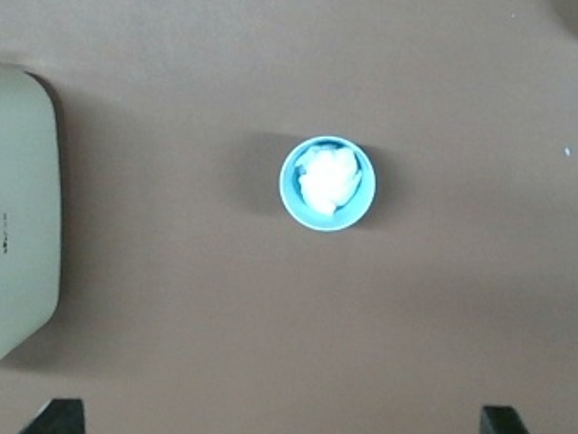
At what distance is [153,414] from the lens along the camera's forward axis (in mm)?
682

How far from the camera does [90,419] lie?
0.688 meters

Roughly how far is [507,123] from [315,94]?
0.581 feet

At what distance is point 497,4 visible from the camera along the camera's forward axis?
578mm

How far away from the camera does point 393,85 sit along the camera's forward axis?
60.1cm

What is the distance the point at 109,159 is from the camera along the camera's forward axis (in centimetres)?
63.5

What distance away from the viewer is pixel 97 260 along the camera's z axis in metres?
0.655

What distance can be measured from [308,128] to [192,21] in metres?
0.142

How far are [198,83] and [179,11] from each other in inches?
2.63

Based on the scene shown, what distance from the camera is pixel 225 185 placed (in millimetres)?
631

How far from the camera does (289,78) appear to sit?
0.607 m

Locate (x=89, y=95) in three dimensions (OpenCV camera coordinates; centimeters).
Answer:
(-18.4, -11.2, 62.5)

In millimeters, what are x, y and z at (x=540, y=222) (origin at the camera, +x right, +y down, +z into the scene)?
(234, 5, 612)

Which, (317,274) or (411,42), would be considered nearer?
(411,42)

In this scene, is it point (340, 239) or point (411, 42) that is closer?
point (411, 42)

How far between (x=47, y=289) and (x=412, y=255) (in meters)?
0.335

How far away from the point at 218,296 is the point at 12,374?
22.4 centimetres

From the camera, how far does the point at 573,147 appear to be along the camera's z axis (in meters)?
0.597

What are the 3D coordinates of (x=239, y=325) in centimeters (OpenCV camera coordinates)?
(-4.7, 10.5, 65.7)

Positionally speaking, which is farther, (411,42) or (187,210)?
(187,210)

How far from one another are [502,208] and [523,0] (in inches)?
7.39
